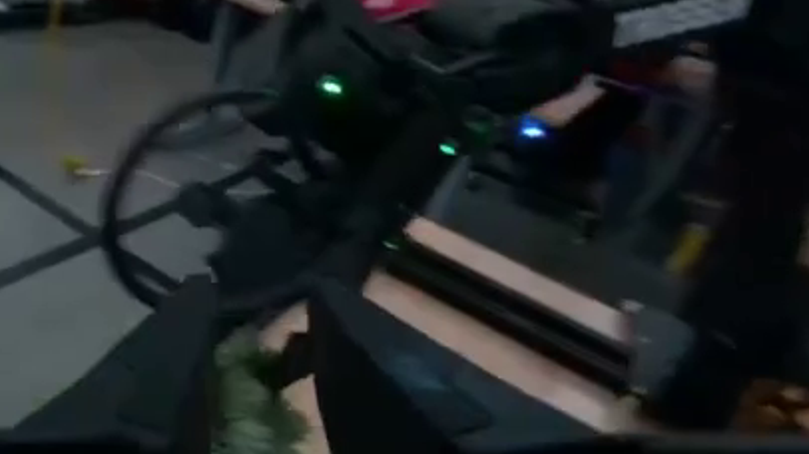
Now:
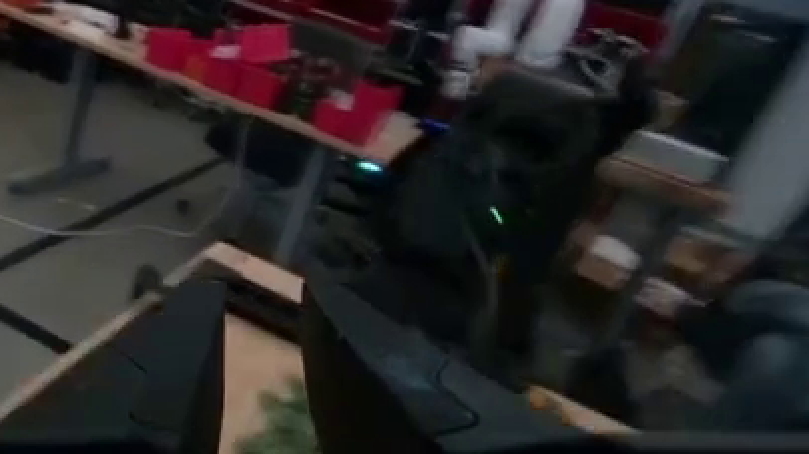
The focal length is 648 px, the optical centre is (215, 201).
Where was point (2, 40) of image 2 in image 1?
[147, 0]
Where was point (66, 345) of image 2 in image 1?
hidden
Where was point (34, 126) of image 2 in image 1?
[176, 84]
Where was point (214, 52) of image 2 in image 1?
[366, 3]
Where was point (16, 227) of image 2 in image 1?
[158, 184]
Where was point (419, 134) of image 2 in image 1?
[598, 94]
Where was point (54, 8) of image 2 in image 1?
out of view
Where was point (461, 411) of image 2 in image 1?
on the gripper
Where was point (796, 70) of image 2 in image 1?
out of view
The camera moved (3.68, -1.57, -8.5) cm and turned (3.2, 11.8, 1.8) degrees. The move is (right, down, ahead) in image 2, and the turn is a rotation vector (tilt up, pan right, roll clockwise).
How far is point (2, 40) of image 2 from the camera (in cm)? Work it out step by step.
In image 1: (147, 0)
Lens distortion: small
Corrected for the turn = (147, 0) rotated by (-3.2, -11.8, -1.8) degrees = (3, 36)
Disparity in y = 36 − 40 = -4 px, too small to triangulate
Estimated depth ≈ 487.1 cm
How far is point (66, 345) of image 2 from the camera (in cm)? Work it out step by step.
In image 1: hidden, so can't triangulate
Estimated depth ≈ 207.8 cm
